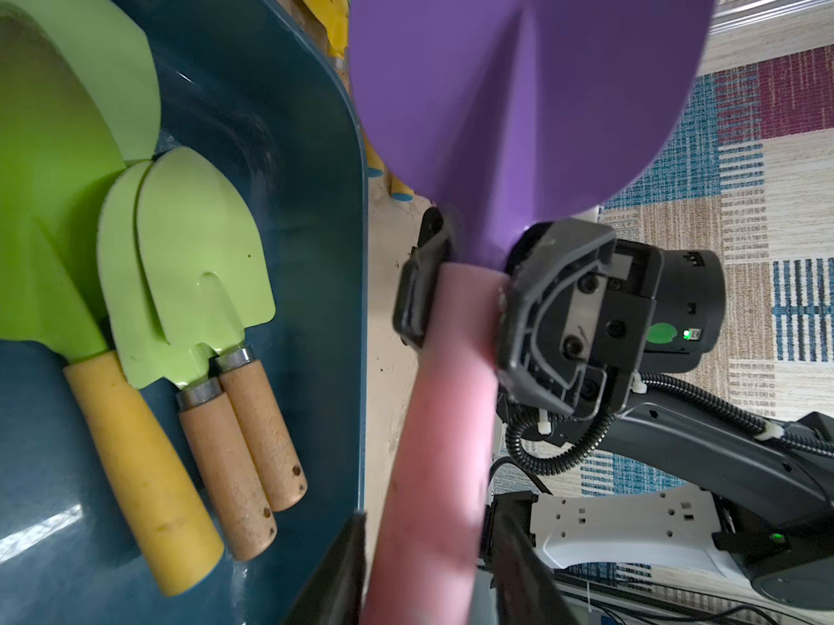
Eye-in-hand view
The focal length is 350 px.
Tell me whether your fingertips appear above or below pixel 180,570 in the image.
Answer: above
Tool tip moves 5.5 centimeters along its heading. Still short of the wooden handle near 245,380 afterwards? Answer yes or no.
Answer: yes
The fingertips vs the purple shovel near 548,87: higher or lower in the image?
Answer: lower
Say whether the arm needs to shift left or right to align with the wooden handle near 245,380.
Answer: left
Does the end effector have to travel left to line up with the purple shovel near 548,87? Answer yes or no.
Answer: no
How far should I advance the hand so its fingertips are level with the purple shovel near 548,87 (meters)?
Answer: 0.037
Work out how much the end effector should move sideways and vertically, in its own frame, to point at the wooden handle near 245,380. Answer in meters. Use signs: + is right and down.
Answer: (-0.103, 0.032)
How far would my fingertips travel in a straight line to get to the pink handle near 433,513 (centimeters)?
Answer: 2.2
